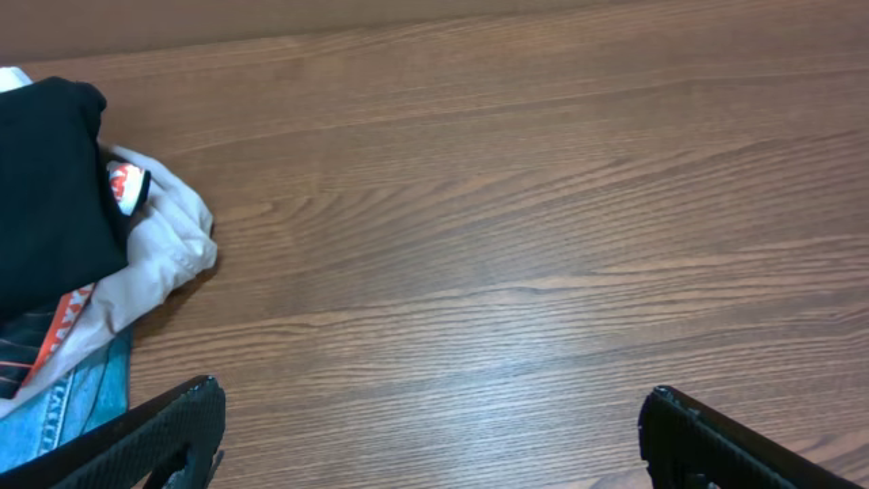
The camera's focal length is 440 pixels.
fingertips to the dark fabric seen at x=64, y=226 - 285 millimetres.
